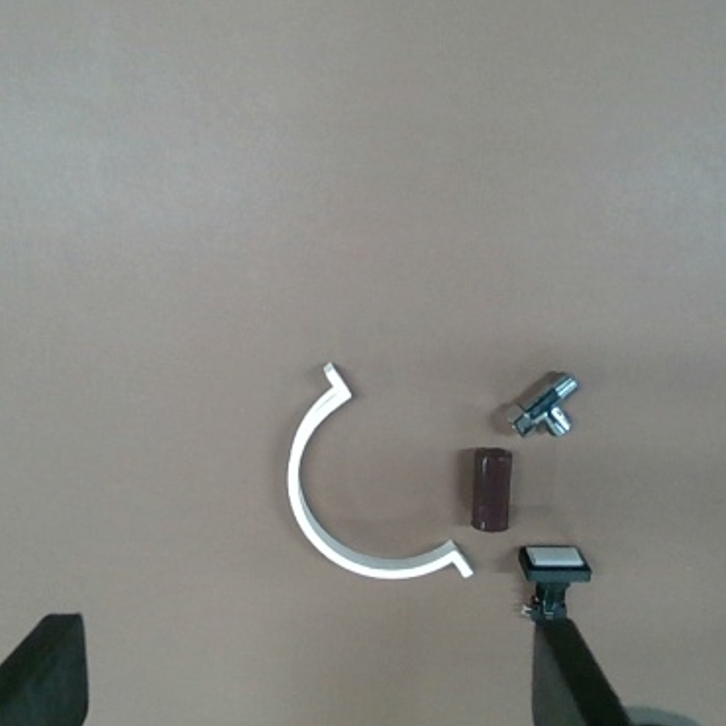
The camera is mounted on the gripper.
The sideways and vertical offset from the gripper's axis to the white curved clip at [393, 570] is 0.038 meters right and 0.130 meters down.
